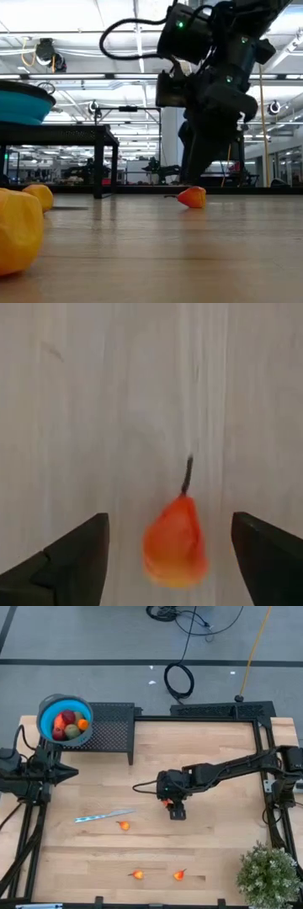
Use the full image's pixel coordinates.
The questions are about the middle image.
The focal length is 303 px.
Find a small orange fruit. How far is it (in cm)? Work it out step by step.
Pixel: (174, 543)
Edge pixels: (146, 527), (198, 519)
Apparent size = sqrt((198 - 146)^2 + (527 - 519)^2) = 53 px
Real size ≈ 2.1 cm
Depth = focal length * real size / apparent size = 303 * 2.1 / 53 = 12.0 cm
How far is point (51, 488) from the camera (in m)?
0.142
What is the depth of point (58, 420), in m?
0.144
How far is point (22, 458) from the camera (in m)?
0.144
